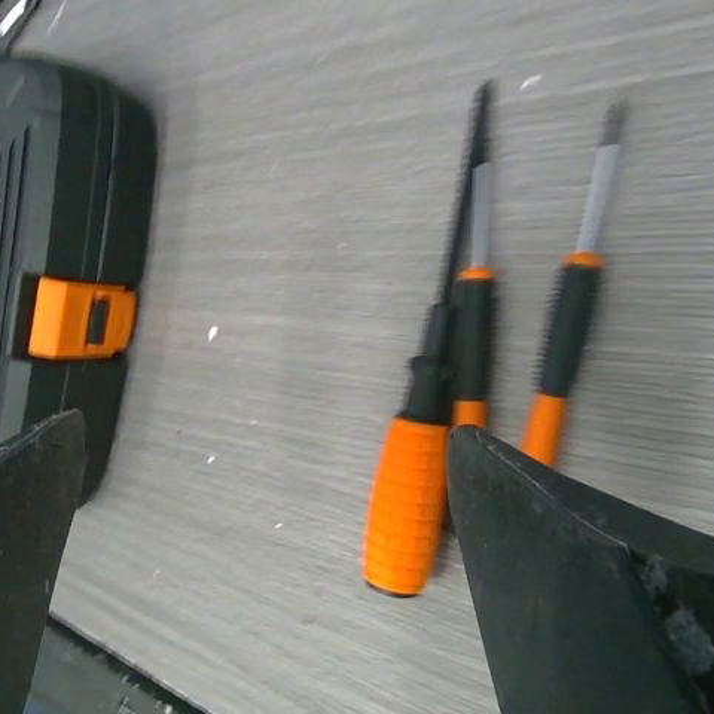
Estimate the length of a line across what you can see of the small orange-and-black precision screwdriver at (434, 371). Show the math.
True size ≈ 18.1 cm
Opposite edges: (390, 594), (491, 90)
Size in the image = √((491 - 390)² + (594 - 90)²) = 514 px
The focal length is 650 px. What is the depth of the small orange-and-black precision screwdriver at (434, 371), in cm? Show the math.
Distance from the camera = focal length · true size / size in the image = 650 · 18.1 / 514 = 22.9 cm
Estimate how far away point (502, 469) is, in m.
0.113
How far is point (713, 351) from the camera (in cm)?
18.5
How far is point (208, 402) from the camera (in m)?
0.315
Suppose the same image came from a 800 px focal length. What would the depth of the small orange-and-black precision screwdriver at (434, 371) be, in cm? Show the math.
Distance from the camera = focal length · true size / size in the image = 800 · 18.1 / 514 = 28.2 cm
